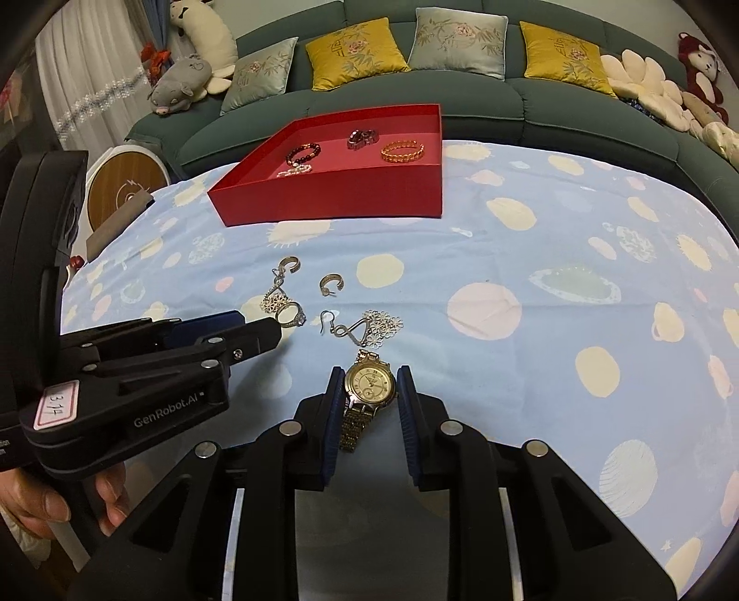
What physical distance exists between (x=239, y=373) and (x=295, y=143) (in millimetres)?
394

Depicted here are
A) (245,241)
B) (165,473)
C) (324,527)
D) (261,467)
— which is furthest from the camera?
(245,241)

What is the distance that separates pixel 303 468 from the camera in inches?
2.53

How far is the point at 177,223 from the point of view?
34.5 cm

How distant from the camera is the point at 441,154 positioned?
0.694ft

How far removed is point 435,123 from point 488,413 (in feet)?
1.314

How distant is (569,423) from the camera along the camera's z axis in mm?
113

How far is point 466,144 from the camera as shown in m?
0.331

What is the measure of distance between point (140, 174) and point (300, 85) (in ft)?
2.836

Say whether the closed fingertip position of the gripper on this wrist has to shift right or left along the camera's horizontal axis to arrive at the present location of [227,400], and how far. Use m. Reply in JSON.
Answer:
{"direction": "left", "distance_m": 0.054}

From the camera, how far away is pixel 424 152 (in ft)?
1.078

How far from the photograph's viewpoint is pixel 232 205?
10.47 inches

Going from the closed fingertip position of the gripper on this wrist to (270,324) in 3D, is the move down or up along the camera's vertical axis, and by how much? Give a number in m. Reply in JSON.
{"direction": "up", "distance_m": 0.023}

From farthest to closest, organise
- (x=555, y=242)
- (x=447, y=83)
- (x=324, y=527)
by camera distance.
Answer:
(x=447, y=83)
(x=555, y=242)
(x=324, y=527)

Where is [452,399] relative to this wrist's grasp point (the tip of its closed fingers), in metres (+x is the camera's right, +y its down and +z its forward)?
(0.042, 0.015, 0.009)

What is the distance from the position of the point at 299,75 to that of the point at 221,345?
1499mm

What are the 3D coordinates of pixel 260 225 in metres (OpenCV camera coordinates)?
(-0.116, -0.079, 0.279)

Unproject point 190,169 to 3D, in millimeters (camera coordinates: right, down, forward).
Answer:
(-831, -607, 1029)

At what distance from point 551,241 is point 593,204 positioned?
0.105 m

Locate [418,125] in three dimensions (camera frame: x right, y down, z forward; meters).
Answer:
(0.074, -0.265, 0.370)

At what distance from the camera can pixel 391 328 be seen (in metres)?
0.173

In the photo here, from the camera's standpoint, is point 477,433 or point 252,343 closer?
point 477,433

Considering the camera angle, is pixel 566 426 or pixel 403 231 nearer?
pixel 566 426

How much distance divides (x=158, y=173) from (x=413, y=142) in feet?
4.140

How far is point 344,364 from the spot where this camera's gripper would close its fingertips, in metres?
0.037

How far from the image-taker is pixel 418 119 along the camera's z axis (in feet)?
1.189

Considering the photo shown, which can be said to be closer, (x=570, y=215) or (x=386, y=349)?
(x=386, y=349)
